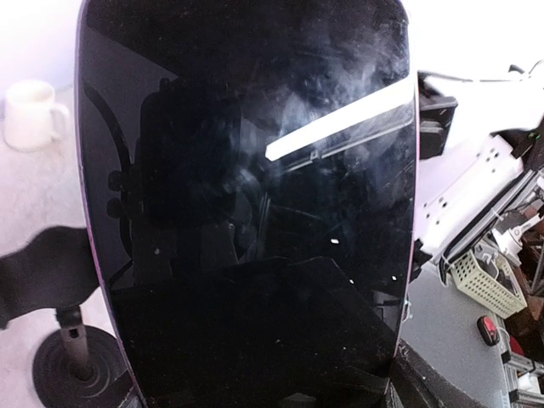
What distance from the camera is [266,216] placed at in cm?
5.6

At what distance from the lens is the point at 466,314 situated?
1.923ft

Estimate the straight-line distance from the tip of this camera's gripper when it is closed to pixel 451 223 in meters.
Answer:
0.37

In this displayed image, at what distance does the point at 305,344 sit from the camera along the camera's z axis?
6.3 cm

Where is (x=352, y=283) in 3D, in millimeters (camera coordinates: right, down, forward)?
(17, 17, 63)

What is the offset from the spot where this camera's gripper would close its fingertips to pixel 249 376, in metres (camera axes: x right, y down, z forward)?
(-0.007, -0.010, -0.032)

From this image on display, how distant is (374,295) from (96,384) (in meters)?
0.28

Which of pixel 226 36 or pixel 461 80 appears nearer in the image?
pixel 226 36

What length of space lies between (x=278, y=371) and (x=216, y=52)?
70mm

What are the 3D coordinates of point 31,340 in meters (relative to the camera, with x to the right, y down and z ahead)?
(-0.250, 0.141, 0.218)

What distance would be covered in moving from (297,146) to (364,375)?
2.48 inches

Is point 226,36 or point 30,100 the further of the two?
point 30,100

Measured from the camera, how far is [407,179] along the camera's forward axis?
6.1 cm

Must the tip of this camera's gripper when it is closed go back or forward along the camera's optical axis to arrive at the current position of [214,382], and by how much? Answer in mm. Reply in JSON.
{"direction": "back", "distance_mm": 33}

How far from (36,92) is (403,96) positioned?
1.868ft

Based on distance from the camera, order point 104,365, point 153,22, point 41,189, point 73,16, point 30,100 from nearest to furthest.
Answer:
point 153,22 < point 104,365 < point 41,189 < point 30,100 < point 73,16

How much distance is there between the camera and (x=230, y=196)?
54mm

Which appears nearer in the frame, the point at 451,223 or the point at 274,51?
the point at 274,51

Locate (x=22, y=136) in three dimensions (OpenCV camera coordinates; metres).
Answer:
(-0.401, -0.109, 0.355)

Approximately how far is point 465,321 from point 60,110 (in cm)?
91.4

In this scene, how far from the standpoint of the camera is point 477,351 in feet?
1.65

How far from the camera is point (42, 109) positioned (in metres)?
0.36

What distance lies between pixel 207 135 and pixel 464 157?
41.4cm

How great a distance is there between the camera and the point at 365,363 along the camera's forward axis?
0.228 feet

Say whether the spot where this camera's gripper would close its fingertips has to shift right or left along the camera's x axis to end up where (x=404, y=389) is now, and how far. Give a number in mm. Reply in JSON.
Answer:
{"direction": "right", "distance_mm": 36}

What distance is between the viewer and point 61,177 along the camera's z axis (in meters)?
0.38

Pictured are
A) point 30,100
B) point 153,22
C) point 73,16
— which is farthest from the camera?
point 73,16
